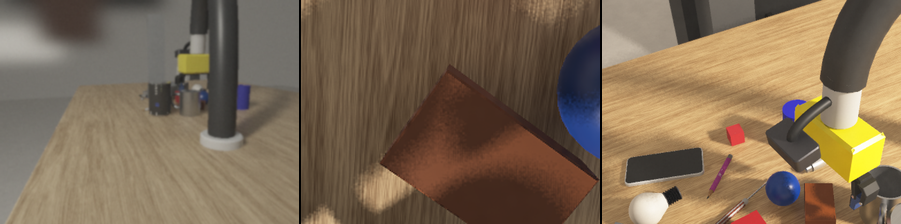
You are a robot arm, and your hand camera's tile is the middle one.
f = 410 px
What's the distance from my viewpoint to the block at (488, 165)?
~16.2 centimetres
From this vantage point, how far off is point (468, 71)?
~18.2 centimetres
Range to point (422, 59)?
~18.1 centimetres
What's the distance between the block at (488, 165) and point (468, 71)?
~4.5 centimetres
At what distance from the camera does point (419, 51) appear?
~18.1 centimetres
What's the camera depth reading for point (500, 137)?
~15.9 centimetres
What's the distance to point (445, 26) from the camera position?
~17.8 centimetres
